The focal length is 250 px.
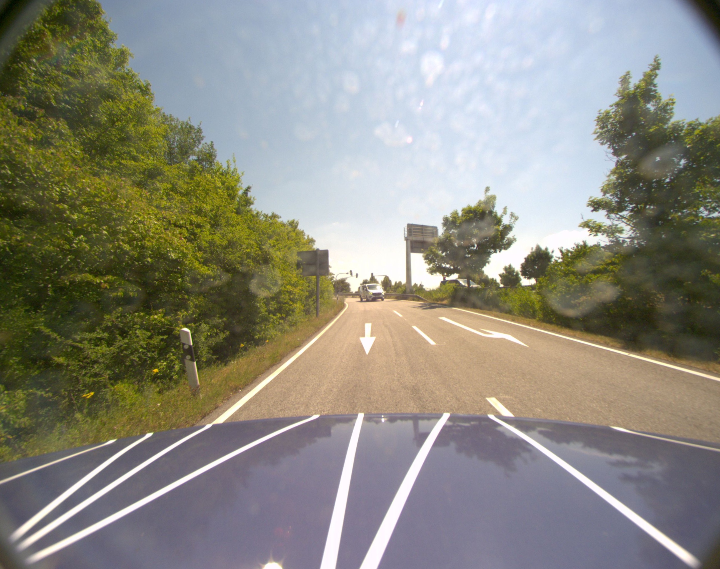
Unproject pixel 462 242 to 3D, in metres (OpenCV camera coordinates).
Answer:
(7.51, -3.32, 18.81)

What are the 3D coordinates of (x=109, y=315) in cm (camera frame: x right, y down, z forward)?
(-511, 58, 514)

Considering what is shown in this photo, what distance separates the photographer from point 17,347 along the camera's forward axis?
10.3ft

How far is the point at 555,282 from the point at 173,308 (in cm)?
1196

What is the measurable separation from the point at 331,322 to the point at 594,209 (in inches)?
442

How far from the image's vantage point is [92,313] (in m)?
4.61

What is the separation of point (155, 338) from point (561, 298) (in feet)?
37.3

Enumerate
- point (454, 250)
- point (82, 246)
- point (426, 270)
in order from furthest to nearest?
point (426, 270)
point (454, 250)
point (82, 246)

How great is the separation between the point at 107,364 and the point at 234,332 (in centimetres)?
310

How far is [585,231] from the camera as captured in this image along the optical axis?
974cm

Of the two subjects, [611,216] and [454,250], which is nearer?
[611,216]

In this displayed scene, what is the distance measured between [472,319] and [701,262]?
612 centimetres

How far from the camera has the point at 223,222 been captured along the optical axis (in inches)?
286

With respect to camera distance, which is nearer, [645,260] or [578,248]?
[645,260]

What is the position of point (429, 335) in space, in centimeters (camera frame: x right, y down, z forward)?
(220, 156, 813)

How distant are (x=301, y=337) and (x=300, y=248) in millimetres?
17455

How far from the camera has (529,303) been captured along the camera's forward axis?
38.4 ft

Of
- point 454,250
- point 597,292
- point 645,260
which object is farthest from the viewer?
point 454,250

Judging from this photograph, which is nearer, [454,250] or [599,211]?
[599,211]

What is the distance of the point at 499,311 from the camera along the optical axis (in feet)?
46.8

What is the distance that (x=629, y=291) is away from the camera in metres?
6.34

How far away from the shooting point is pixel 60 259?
3.61m

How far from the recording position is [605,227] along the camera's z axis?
31.4 ft
